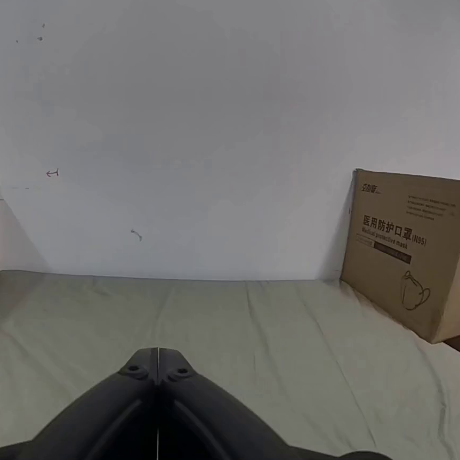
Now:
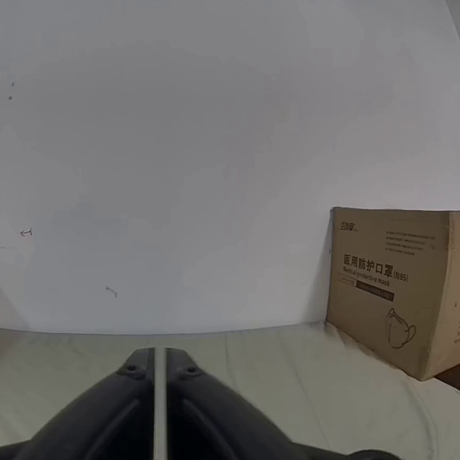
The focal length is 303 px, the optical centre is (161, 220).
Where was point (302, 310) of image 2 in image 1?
[319, 266]
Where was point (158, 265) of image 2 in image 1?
[184, 210]
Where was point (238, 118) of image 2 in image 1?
[271, 72]
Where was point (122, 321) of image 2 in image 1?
[145, 265]
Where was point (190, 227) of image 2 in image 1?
[218, 175]
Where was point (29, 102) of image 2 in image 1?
[59, 43]
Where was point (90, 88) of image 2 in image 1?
[124, 31]
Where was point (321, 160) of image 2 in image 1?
[347, 121]
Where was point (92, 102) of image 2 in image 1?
[125, 45]
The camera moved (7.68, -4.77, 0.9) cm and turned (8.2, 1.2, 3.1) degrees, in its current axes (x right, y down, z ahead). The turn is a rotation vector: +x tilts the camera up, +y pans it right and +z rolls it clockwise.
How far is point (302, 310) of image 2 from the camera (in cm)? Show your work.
Match in image 1: (319, 266)
Lens distortion: too large to triangulate
Estimated depth: about 117.1 cm
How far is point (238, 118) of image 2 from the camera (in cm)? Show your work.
Match in image 1: (271, 72)
Lens distortion: too large to triangulate
Estimated depth: about 111.9 cm
